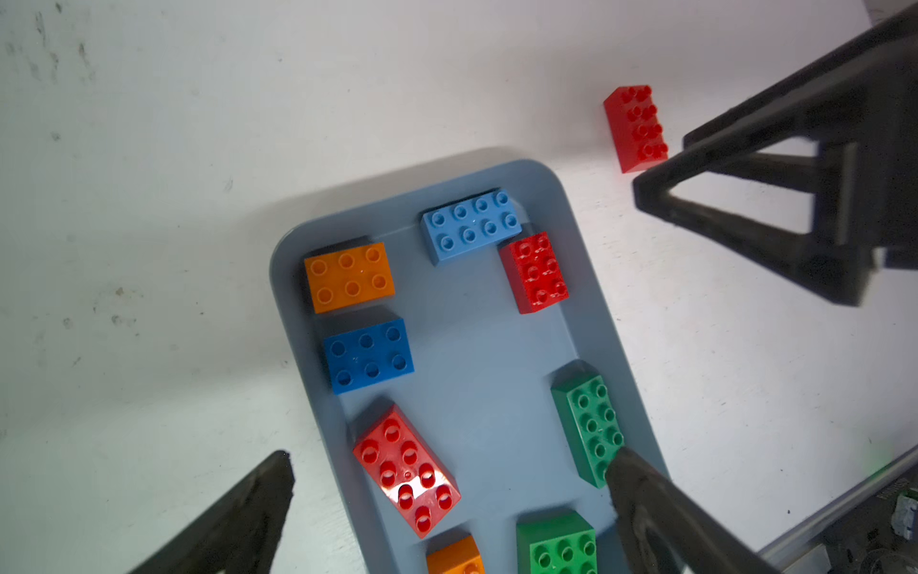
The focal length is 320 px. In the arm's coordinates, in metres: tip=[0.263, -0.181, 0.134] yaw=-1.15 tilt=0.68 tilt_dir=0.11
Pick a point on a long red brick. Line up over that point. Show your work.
Long red brick: at (406, 469)
Spot straight below the gripper: (409, 397)
Gap right in the picture ≈ -0.003 m
Gap up in the picture ≈ -0.035 m
Picture right, in the arm's axes = (cos(yaw), sin(yaw)) = (cos(-1.15), sin(-1.15)) = (0.408, -0.913)
Picture up, in the arm's axes = (-sin(yaw), cos(yaw)) = (0.913, 0.408)
Move = gap right × picture right + gap up × picture up = -0.003 × (0.408, -0.913) + (-0.035) × (0.913, 0.408) = (-0.033, -0.012) m
New position = tip + move = (0.263, -0.181) + (-0.033, -0.012) = (0.230, -0.193) m
Distance to move = √((-0.033)² + (-0.012)²) = 0.035 m
Lined up already (within 0.02 m)? 0.035 ≥ 0.02, so no
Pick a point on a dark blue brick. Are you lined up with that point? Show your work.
Dark blue brick: at (369, 355)
Spot straight below the gripper: (409, 397)
Gap right in the picture ≈ -0.027 m
Gap up in the picture ≈ 0.026 m
Picture right, in the arm's axes = (cos(yaw), sin(yaw)) = (cos(-1.15), sin(-1.15)) = (0.408, -0.913)
Picture up, in the arm's axes = (-sin(yaw), cos(yaw)) = (0.913, 0.408)
Move = gap right × picture right + gap up × picture up = -0.027 × (0.408, -0.913) + 0.026 × (0.913, 0.408) = (0.013, 0.035) m
New position = tip + move = (0.263, -0.181) + (0.013, 0.035) = (0.276, -0.146) m
Distance to move = √(0.013² + 0.035²) = 0.037 m
Lined up (within 0.02 m)? 0.037 ≥ 0.02, so no
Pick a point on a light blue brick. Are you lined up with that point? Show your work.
Light blue brick: at (471, 227)
Spot straight below the gripper: (409, 397)
Gap right in the picture ≈ 0.038 m
Gap up in the picture ≈ 0.106 m
Picture right, in the arm's axes = (cos(yaw), sin(yaw)) = (cos(-1.15), sin(-1.15)) = (0.408, -0.913)
Picture up, in the arm's axes = (-sin(yaw), cos(yaw)) = (0.913, 0.408)
Move = gap right × picture right + gap up × picture up = 0.038 × (0.408, -0.913) + 0.106 × (0.913, 0.408) = (0.112, 0.009) m
New position = tip + move = (0.263, -0.181) + (0.112, 0.009) = (0.375, -0.172) m
Distance to move = √(0.112² + 0.009²) = 0.112 m
Lined up (within 0.02 m)? 0.112 ≥ 0.02, so no
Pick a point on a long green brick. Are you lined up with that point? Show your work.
Long green brick: at (590, 430)
Spot straight below the gripper: (409, 397)
Gap right in the picture ≈ 0.121 m
Gap up in the picture ≈ -0.021 m
Picture right, in the arm's axes = (cos(yaw), sin(yaw)) = (cos(-1.15), sin(-1.15)) = (0.408, -0.913)
Picture up, in the arm's axes = (-sin(yaw), cos(yaw)) = (0.913, 0.408)
Move = gap right × picture right + gap up × picture up = 0.121 × (0.408, -0.913) + (-0.021) × (0.913, 0.408) = (0.030, -0.119) m
New position = tip + move = (0.263, -0.181) + (0.030, -0.119) = (0.293, -0.300) m
Distance to move = √(0.030² + (-0.119)²) = 0.123 m
Lined up (within 0.02 m)? 0.123 ≥ 0.02, so no
